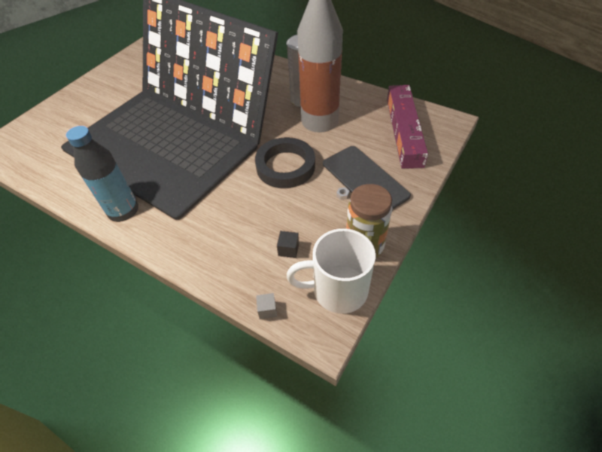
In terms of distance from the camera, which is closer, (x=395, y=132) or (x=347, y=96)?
(x=395, y=132)

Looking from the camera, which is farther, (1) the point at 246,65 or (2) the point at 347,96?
(2) the point at 347,96

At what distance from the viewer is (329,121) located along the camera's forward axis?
804 mm

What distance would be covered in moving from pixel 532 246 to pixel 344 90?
1.187 metres

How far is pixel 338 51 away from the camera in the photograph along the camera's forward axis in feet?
2.299

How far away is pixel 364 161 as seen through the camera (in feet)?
2.474

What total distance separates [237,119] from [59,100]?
1.440ft

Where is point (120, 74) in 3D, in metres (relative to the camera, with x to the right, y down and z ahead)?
(-0.427, -0.357, 0.973)

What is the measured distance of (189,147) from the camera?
0.788 metres

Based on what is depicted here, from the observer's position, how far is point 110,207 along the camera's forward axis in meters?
0.668

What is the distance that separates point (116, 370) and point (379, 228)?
48.31 inches

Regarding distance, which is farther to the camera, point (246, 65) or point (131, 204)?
point (246, 65)

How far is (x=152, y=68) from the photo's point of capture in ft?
2.850

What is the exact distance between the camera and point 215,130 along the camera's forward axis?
815 millimetres

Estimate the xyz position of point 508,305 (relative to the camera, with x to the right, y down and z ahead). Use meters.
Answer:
(0.757, 0.290, 1.507)

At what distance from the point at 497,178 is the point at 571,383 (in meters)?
0.909

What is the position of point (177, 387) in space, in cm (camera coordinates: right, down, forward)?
(-41.1, 53.6, 137.2)

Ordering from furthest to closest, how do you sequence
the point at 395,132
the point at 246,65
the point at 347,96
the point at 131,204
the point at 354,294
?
the point at 347,96 → the point at 395,132 → the point at 246,65 → the point at 131,204 → the point at 354,294

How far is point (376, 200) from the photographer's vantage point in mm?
558

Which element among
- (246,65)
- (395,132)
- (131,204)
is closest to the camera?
(131,204)

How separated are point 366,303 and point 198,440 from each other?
3.172 ft

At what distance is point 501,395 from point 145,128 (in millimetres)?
1301

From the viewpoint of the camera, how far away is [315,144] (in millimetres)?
800
